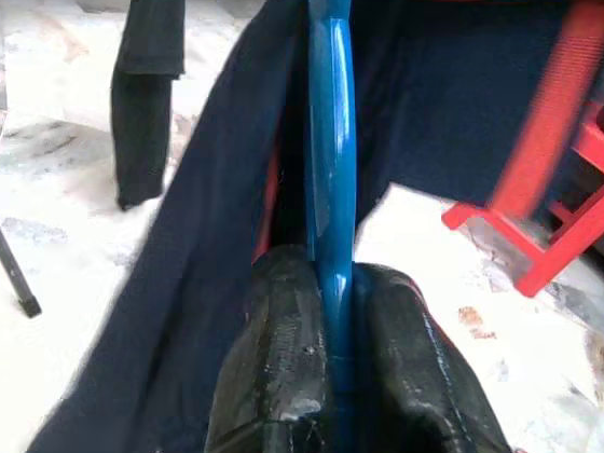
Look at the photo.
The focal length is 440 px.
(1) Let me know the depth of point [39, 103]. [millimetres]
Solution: About 1089 mm
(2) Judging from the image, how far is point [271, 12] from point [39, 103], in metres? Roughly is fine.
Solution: About 1.20 m
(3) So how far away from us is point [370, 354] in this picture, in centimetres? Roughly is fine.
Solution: About 7 cm
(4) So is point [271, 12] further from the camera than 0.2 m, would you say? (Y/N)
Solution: N
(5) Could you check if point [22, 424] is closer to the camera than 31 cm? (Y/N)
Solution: N
